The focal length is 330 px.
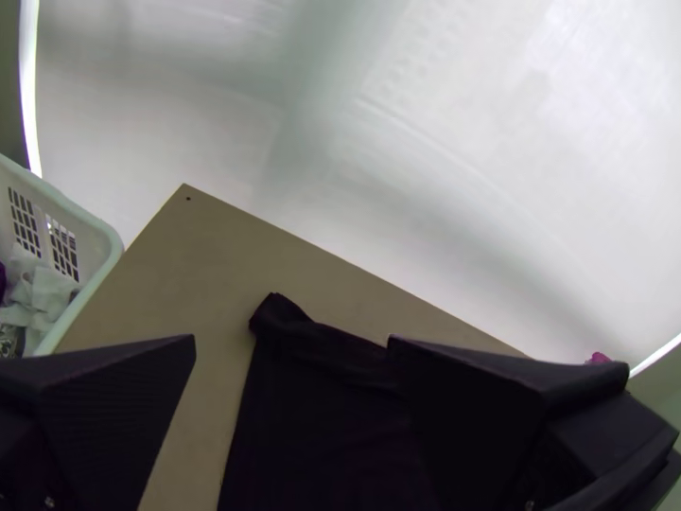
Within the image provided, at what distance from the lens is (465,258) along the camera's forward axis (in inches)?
21.12

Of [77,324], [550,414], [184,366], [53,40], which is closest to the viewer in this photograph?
[550,414]

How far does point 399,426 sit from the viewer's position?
0.360m

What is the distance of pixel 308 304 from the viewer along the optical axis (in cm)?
42.3

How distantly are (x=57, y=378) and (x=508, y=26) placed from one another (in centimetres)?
46.2

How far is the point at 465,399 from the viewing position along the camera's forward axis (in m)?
0.068

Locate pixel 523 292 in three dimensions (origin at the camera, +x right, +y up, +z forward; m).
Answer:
(0.366, -0.070, 0.572)

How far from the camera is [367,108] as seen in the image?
389 millimetres

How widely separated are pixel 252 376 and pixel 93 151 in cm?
50.5

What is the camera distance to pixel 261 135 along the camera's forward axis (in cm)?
43.0

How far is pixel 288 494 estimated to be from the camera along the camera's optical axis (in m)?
0.255

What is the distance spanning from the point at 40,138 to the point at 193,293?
0.539 m

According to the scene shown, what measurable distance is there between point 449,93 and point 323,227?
28.9 cm

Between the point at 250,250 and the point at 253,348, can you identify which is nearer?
the point at 253,348

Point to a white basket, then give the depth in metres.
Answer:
[85, 227], 0.340 metres

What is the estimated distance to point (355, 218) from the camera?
20.17 inches

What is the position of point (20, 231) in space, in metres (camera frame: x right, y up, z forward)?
(-0.570, 0.049, 0.373)

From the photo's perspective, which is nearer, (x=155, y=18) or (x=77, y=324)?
(x=77, y=324)
